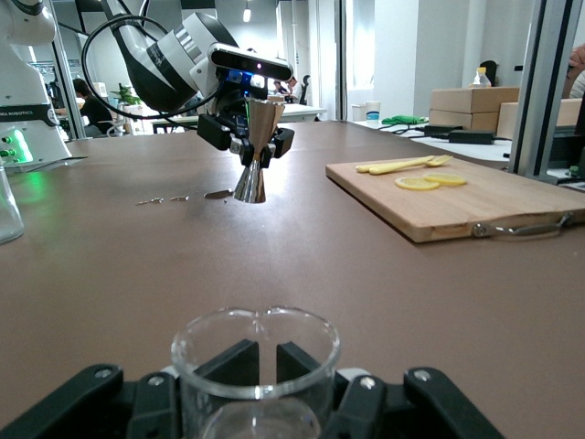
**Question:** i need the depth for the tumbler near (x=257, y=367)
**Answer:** 5.2 inches.

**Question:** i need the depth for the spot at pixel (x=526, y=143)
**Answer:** 20.5 inches.

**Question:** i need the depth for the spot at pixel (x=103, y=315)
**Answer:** 10.2 inches.

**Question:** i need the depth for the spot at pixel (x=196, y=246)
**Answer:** 14.6 inches.

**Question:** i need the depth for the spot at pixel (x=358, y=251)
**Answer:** 13.3 inches.

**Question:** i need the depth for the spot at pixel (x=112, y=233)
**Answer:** 16.5 inches.

